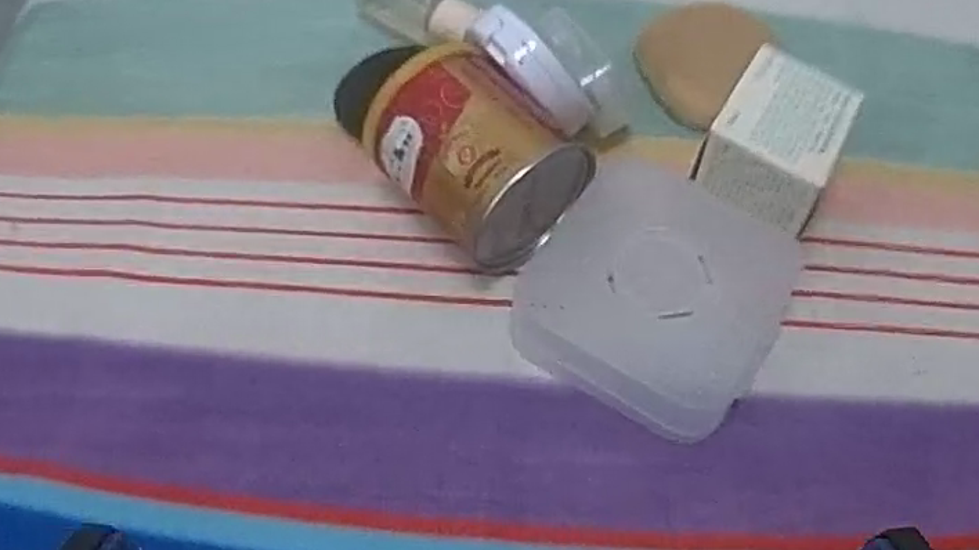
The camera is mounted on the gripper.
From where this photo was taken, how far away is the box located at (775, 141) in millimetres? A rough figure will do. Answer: It's roughly 269 mm from the lens.
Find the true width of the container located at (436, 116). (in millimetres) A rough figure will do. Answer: Somewhere near 49 mm.
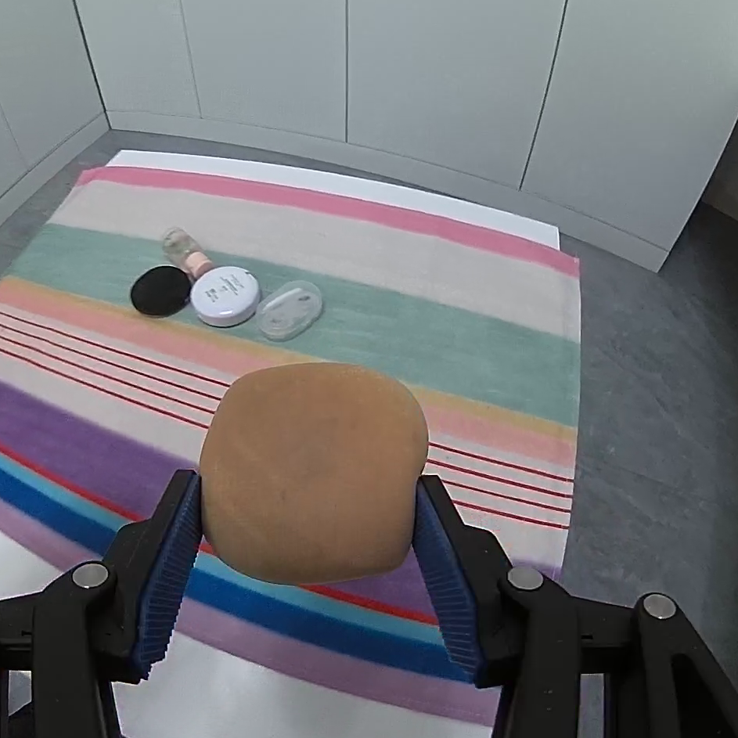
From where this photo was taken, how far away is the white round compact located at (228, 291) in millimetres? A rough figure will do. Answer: It's roughly 391 mm from the lens.
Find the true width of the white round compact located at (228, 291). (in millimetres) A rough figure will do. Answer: Somewhere near 58 mm.
